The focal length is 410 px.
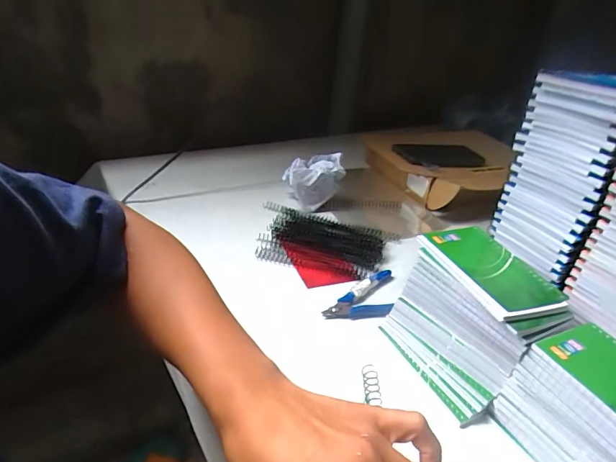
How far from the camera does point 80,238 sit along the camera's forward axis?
0.273 metres

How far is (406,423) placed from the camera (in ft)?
0.758

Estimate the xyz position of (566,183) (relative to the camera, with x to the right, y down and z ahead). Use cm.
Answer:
(24.6, -4.5, 39.3)

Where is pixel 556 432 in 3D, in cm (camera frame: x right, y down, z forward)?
(20.3, 16.5, 33.8)

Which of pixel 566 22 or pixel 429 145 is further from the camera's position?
pixel 566 22

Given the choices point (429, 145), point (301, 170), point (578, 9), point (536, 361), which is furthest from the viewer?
point (578, 9)

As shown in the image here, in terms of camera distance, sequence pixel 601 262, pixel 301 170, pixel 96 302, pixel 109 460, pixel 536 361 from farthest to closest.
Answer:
pixel 109 460 > pixel 301 170 > pixel 601 262 > pixel 536 361 > pixel 96 302

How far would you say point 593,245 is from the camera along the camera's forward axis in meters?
0.384

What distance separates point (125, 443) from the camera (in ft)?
3.588

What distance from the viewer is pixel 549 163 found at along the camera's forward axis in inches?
15.99

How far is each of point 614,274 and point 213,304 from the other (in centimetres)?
35.4

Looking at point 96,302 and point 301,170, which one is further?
point 301,170

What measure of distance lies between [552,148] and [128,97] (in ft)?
2.509

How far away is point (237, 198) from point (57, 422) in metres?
0.645

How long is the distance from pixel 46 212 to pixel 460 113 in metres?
1.059

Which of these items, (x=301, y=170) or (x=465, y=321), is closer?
(x=465, y=321)

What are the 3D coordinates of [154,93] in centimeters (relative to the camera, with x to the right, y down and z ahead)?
(-31.4, -28.0, 84.4)

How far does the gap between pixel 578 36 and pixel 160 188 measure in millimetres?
1335

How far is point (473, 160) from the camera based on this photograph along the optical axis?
78.5 cm

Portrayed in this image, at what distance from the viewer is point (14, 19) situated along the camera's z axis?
0.695 meters

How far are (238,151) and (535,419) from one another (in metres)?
0.715

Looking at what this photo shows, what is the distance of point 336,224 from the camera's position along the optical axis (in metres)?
0.632

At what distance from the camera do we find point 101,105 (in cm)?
81.3
